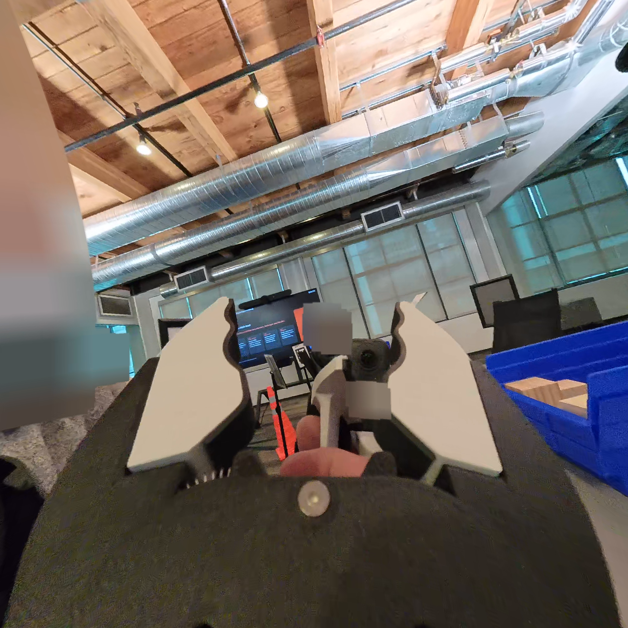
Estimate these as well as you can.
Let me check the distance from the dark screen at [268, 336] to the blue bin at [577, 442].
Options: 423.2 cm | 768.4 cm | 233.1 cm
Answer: 423.2 cm
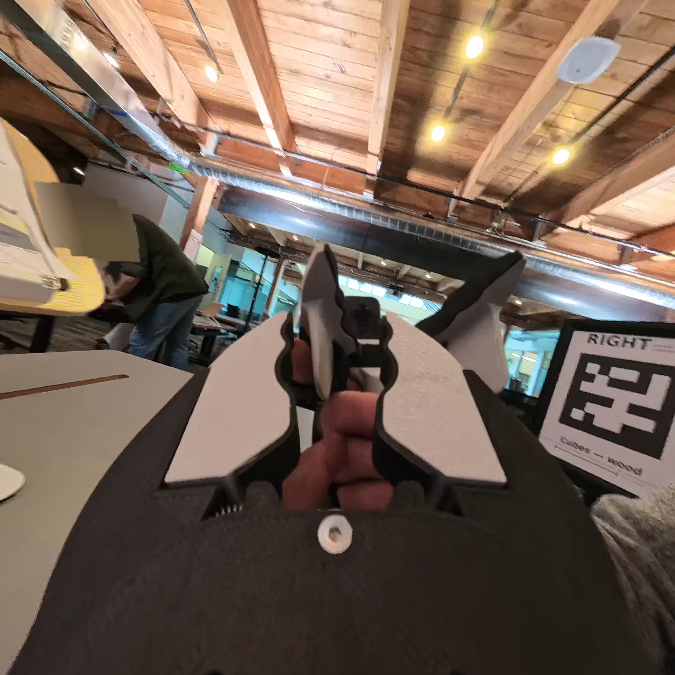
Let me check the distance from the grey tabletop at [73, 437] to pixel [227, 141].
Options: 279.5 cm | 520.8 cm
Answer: 520.8 cm
